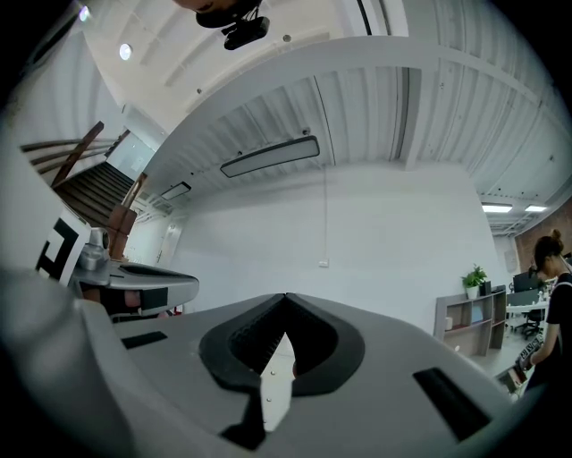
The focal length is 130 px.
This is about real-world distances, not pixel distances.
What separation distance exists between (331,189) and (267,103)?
1150 mm

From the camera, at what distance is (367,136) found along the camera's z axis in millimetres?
1167

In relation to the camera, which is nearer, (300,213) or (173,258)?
(300,213)

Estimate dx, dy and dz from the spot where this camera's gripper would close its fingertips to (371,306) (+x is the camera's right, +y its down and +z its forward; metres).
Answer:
(0.712, 0.586, 0.800)

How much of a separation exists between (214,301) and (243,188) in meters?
1.781

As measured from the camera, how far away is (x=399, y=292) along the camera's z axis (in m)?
0.856

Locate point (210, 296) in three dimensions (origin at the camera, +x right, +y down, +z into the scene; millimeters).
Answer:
(-1009, 914, 1564)

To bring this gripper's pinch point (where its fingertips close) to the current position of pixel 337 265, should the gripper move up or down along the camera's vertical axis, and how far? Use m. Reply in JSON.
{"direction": "down", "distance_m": 0.282}

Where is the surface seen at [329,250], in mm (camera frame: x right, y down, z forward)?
(418, 214, 1242)

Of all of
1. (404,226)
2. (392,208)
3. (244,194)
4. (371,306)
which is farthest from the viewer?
(244,194)

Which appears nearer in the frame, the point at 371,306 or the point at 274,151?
the point at 371,306

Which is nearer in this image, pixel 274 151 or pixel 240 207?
pixel 274 151

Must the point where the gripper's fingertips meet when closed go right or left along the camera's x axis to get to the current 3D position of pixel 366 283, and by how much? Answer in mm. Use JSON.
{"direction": "right", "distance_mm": 697}

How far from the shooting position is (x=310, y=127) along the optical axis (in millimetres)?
1225

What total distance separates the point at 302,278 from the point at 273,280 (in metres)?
0.305

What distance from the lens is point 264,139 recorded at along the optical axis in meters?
1.427

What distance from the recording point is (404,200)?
1.110m

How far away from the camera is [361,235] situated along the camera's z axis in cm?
117.6

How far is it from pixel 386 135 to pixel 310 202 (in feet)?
3.820

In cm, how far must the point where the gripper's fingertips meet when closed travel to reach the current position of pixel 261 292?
139.6

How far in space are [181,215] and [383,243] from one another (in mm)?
3971

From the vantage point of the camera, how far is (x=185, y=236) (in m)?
2.401

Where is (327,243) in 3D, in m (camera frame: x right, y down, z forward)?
(0.411, 0.149, 1.278)

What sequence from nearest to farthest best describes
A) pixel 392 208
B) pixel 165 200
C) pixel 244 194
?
pixel 392 208
pixel 244 194
pixel 165 200

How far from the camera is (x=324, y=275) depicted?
1169 mm

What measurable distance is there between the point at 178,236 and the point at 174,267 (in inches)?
29.10

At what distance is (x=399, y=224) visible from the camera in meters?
1.061
